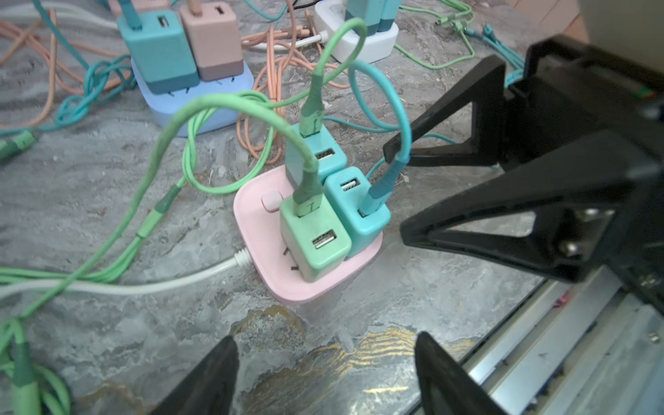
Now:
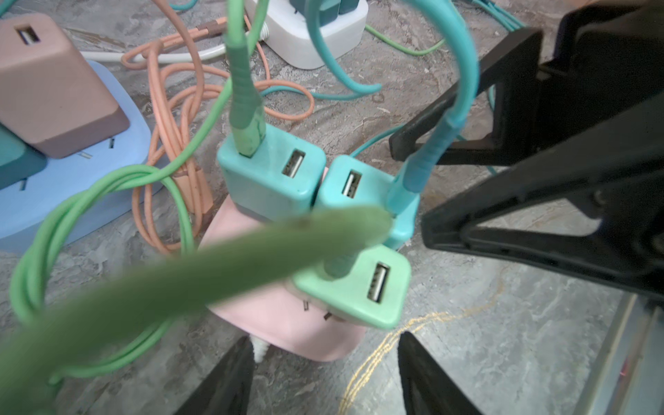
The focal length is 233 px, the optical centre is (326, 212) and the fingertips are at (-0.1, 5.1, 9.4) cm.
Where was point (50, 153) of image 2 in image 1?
[204, 76]
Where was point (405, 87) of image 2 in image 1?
[419, 87]
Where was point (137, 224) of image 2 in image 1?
[237, 131]
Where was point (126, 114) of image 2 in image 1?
[243, 65]
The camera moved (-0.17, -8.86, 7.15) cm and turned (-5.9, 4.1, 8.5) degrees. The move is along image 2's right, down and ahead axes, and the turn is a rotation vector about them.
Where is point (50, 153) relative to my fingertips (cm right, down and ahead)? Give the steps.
In image 1: (204, 76)
Lens distortion: small
With the camera's turn undone = (204, 76) rotated by (5.9, -4.1, -8.5) degrees = (149, 58)
Shift in x = 149 - 50 = 99 px
Pixels from centre = 149 - 326 = -177 px
Depth = (focal length × move right - pixels from centre × move ahead) / shift = (233 × (-0.17) - (-177) × 7.15) / 99 = (-39.61 - (-1265.55)) / 99 = 1225.94 / 99 = 12.4 cm
Right of the camera = (x - centre x) × depth / focal length = (50 - 326) × 12.4 / 233 = -14.7 cm
Down from the camera = (y - centre y) × depth / focal length = (153 - 212) × 12.4 / 233 = -3.1 cm
Offset = (right, down, depth) - fingertips = (-14.7, -3.1, 12.4) - (-0.1, 5.1, 9.4) = (-14.6, -8.2, 3.0) cm
Would the fingertips close on that exact spot? no
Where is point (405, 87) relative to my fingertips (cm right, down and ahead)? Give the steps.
In image 1: (419, 87)
Lens distortion: small, but non-square pixels can throw off triangulation
Depth ≈ 23.4 cm
Right of the camera ≈ 7.9 cm
Down from the camera ≈ -11.8 cm
Offset = (right, down, depth) - fingertips = (7.9, -11.8, 23.4) - (-0.1, 5.1, 9.4) = (8.0, -16.9, 14.0) cm
Would the fingertips close on that exact spot? no
